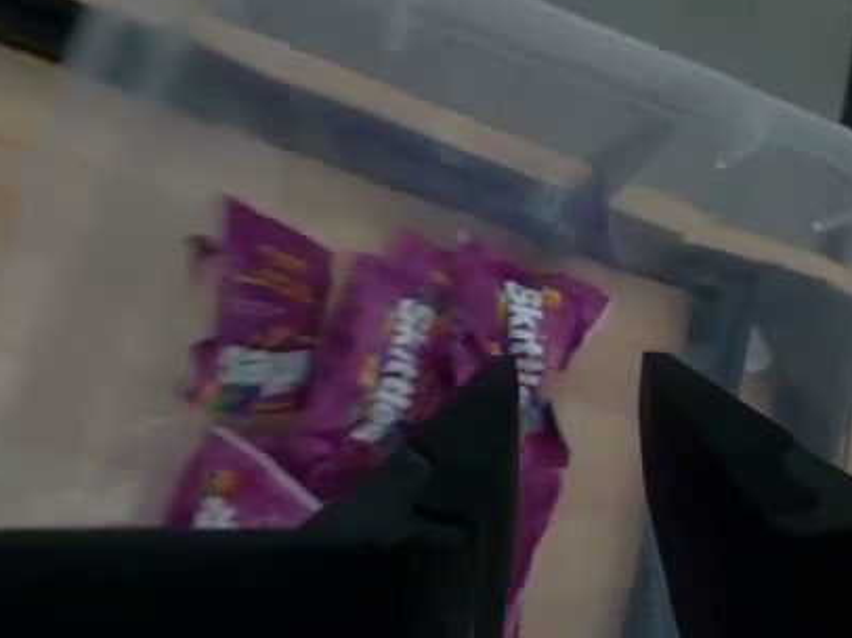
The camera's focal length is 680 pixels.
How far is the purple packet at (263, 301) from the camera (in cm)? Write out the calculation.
True size ≈ 6.0 cm
Edge pixels: (239, 412), (281, 226)
Size in pixels = sqrt((281 - 239)^2 + (412 - 226)^2) = 191 px
Depth = focal length * true size / size in pixels = 680 * 6.0 / 191 = 21.4 cm
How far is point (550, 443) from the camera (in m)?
0.28
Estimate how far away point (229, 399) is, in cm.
19.8
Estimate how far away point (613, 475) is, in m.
0.29
